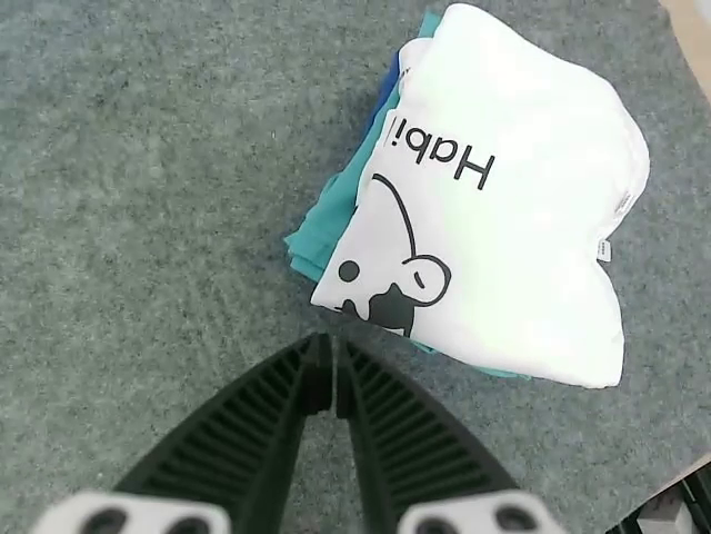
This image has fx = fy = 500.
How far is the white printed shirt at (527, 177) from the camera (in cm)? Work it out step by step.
Real span ≈ 16.6 cm
Endpoints: (457, 359), (572, 63)
Span in pixels = √((572 − 457)² + (359 − 63)²) = 318 px
Depth = focal length × real span / span in pixels = 500 × 16.6 / 318 = 26.1 cm
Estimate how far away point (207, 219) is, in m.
0.290
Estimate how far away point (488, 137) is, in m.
0.258
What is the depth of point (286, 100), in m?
0.315
